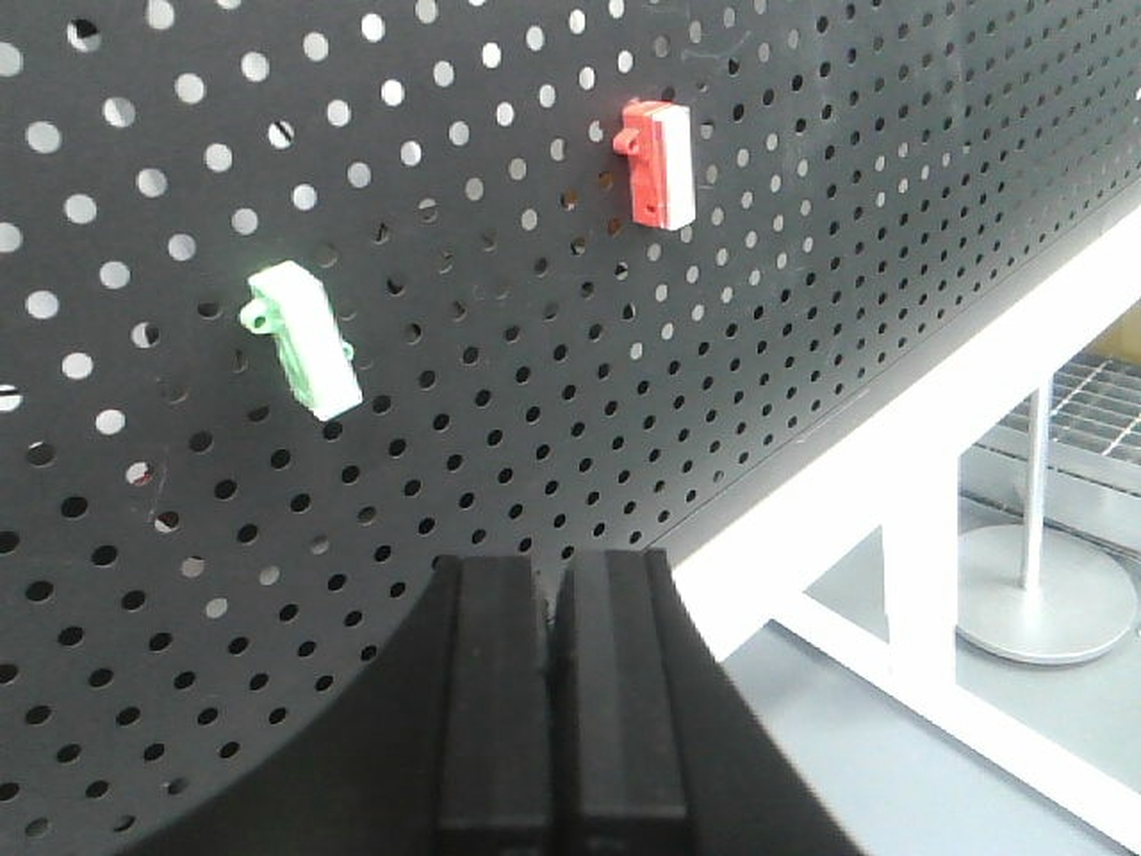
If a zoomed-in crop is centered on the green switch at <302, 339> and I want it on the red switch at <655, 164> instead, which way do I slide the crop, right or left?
right
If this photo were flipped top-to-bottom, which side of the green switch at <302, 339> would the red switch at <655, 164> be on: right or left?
right
